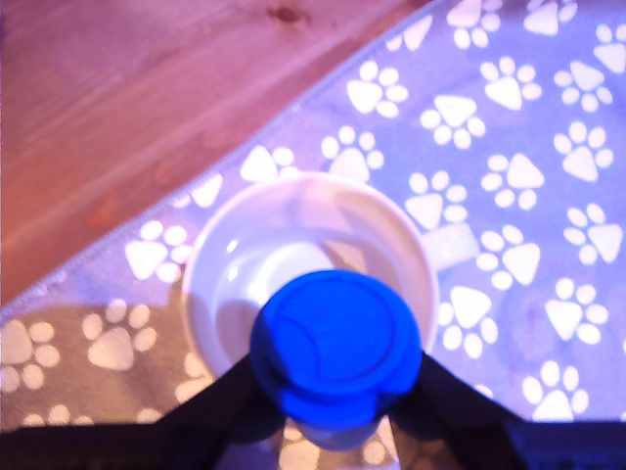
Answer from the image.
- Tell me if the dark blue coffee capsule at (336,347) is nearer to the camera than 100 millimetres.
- yep
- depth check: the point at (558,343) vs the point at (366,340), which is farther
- the point at (558,343)
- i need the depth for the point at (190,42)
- about 248 millimetres
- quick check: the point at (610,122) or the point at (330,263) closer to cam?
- the point at (330,263)
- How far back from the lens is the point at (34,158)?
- about 229 millimetres
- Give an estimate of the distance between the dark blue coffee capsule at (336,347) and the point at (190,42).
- about 222 millimetres
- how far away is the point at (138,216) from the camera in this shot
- about 221 millimetres
